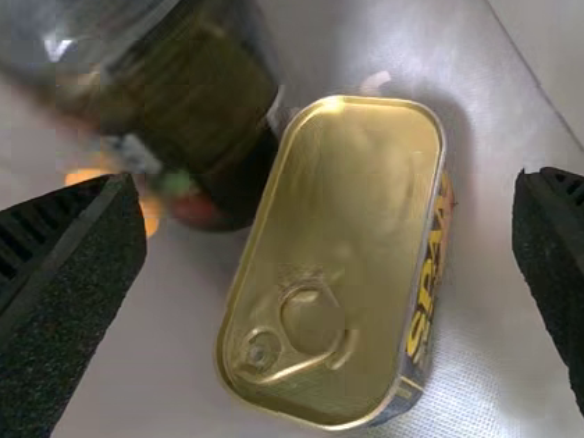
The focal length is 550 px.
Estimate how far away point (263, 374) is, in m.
0.151
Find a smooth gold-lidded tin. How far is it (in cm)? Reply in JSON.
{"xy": [321, 345], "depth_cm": 15.3}
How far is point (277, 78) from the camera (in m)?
0.178
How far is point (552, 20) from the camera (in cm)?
25.1
